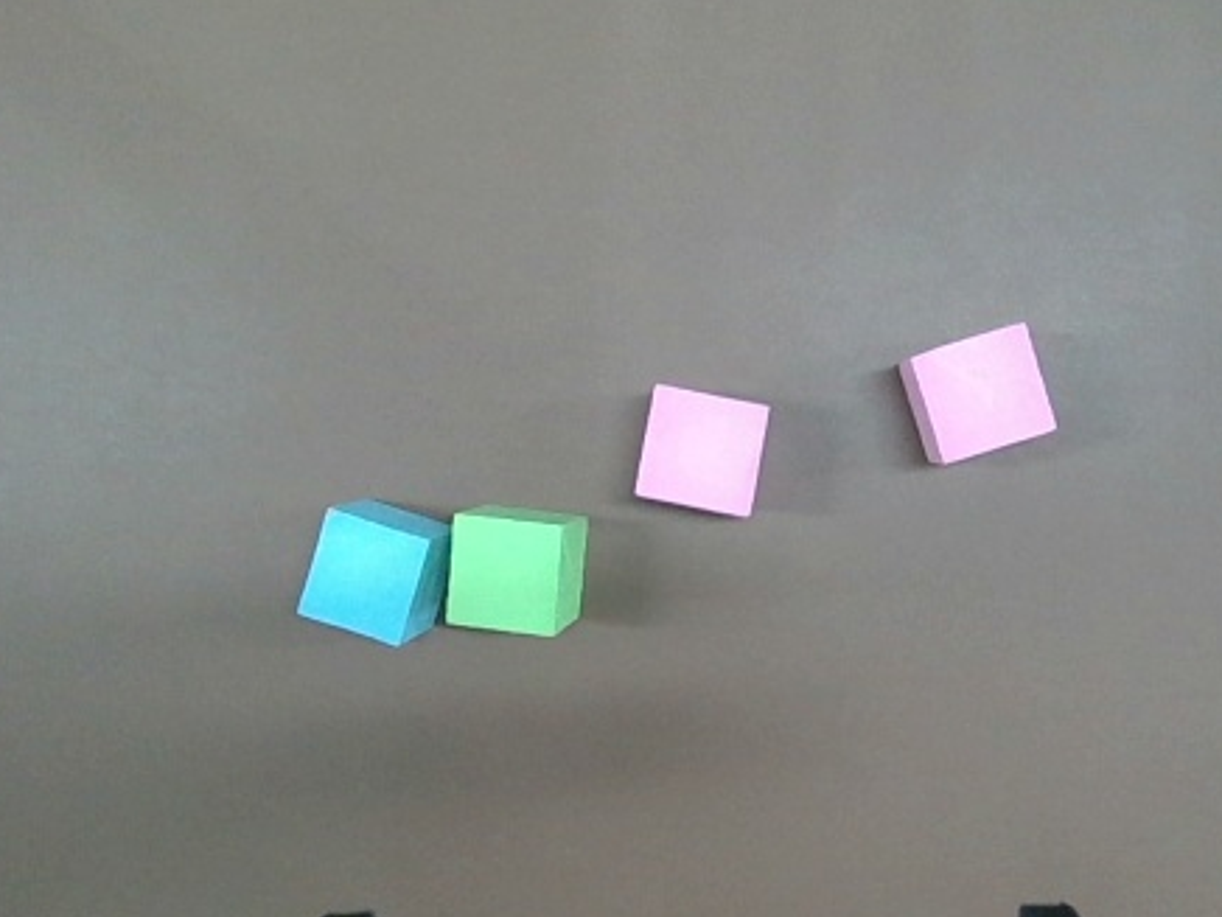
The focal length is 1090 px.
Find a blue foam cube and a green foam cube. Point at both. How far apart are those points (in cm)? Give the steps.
Blue foam cube: at (374, 570), depth ≈ 57.7 cm
Green foam cube: at (514, 570), depth ≈ 57.2 cm
Offset across the image ≈ 7.6 cm
Depth offset = 57.7 - 57.2 = 0.5 cm
Total distance = √(offset across the image² + depth offset²) = √(7.6² + 0.5²) = 7.6 cm
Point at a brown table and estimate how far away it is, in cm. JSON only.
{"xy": [1220, 105], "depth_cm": 60.5}
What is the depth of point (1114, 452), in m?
0.625
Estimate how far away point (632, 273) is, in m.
0.621
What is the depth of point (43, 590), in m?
0.643
